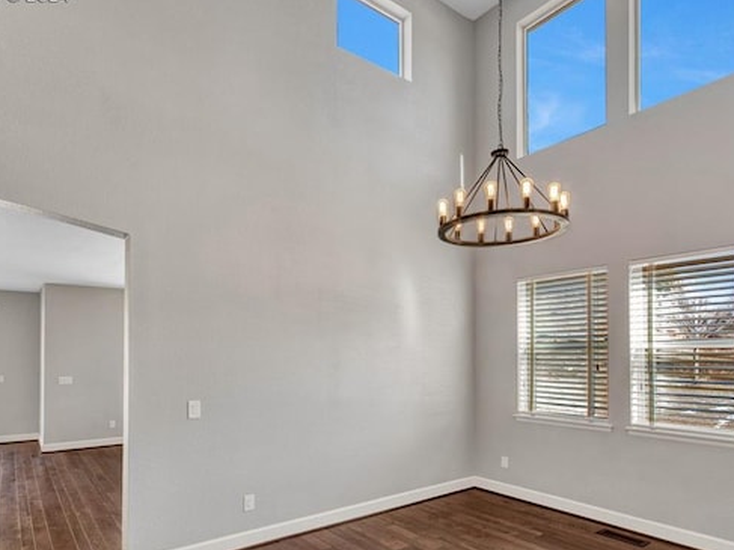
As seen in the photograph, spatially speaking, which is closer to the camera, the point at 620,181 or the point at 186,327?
the point at 186,327

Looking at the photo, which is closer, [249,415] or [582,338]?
[249,415]

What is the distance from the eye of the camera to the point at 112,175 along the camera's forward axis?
3.63 metres

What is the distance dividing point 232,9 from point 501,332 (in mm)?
4050

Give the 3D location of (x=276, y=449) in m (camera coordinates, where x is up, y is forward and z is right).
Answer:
(-1.44, 4.39, -0.74)

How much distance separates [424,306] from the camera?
5623mm

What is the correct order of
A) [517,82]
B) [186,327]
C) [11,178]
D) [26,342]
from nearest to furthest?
[11,178]
[186,327]
[517,82]
[26,342]

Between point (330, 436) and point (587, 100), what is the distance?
4.09 m

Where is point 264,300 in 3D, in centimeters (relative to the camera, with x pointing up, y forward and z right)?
(-21, 440, -85)

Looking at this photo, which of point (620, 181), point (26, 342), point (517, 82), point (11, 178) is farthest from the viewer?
point (26, 342)

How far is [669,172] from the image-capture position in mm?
4432

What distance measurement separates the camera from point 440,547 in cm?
418

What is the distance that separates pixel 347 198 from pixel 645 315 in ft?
9.31

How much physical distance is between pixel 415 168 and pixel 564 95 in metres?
1.70

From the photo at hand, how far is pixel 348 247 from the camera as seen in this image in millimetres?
5022

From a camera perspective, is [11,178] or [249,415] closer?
[11,178]

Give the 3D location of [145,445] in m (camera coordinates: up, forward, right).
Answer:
(-1.18, 3.71, -1.54)

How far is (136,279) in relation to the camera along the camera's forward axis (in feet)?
12.2

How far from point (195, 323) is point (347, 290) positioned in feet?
4.91

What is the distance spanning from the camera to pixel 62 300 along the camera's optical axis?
875cm

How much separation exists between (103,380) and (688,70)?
30.0 ft

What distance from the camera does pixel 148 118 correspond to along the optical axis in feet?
12.6

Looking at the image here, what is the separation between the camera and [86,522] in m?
4.79
